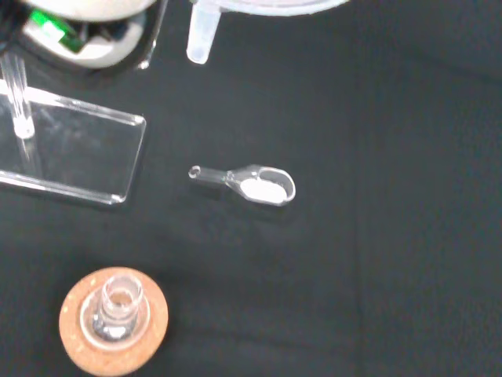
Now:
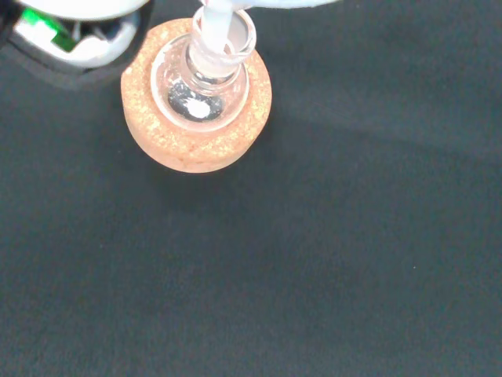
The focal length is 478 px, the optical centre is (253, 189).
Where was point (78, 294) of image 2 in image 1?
out of view
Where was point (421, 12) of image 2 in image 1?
[284, 242]
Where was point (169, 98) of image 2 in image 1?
[93, 327]
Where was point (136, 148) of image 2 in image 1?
[68, 360]
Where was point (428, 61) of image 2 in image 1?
[289, 277]
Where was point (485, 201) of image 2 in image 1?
out of view
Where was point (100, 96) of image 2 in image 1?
[44, 322]
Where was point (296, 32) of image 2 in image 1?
[193, 262]
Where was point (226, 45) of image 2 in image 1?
[127, 302]
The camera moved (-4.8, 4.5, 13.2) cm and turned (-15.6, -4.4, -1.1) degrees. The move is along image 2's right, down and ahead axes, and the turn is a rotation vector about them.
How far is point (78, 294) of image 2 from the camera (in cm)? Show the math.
Same point in image 1: out of view, so can't triangulate
Depth by eye: about 24.4 cm
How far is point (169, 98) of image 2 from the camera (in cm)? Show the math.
Same point in image 1: (93, 327)
Lens distortion: small
With the camera's turn undone = (93, 327) rotated by (15.6, 4.4, 1.1) degrees = (137, 189)
Shift in y = 189 - 98 = 91 px
Pixels from centre = 189 - 189 = 0 px
Depth = (focal length * move down - pixels from centre * move ahead) / shift = (478 * 4.5 - 0 * 13.2) / 91 = (2151 - 0) / 91 = 2151 / 91 = 23.6 cm
